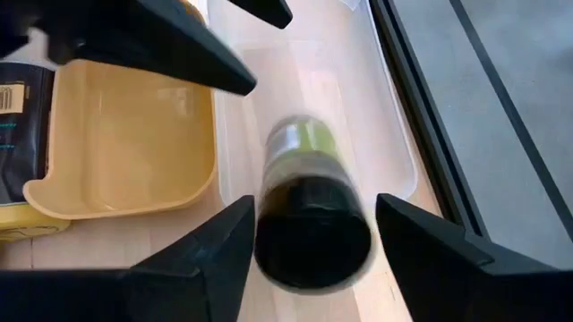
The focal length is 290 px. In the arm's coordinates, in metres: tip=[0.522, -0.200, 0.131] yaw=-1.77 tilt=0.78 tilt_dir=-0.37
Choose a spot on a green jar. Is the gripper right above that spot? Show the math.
Green jar: pixel (312, 207)
Going straight down, the gripper lands at: (314, 210)
Error right in the picture ~ -0.004 m
Error up in the picture ~ -0.002 m
Picture right, in the arm's axes = (cos(yaw), sin(yaw)) = (cos(-1.77), sin(-1.77)) = (-0.198, -0.980)
Picture up, in the arm's axes = (-sin(yaw), cos(yaw)) = (0.980, -0.198)
Move = error right * picture right + error up * picture up = -0.004 * (-0.198, -0.980) + (-0.002) * (0.980, -0.198) = (-0.001, 0.004) m
Target = tip + move = (0.522, -0.200) + (-0.001, 0.004) = (0.521, -0.196) m
Length of the move = sqrt((-0.001)**2 + 0.004**2) = 0.004 m
Lined up (within 0.02 m)? 0.004 < 0.02, so yes
